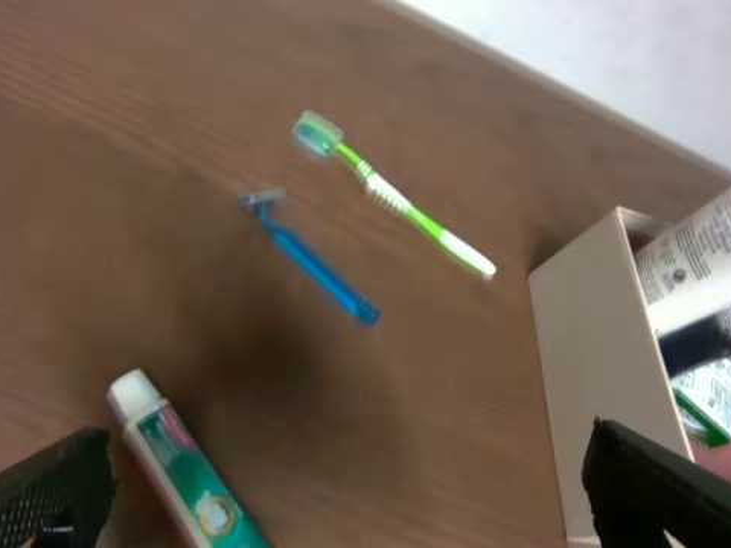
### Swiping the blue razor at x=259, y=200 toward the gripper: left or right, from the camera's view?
right

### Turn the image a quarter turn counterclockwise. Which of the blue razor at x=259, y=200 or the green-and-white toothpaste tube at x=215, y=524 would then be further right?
the green-and-white toothpaste tube

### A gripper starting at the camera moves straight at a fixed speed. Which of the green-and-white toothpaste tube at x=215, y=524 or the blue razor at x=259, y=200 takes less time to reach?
the green-and-white toothpaste tube

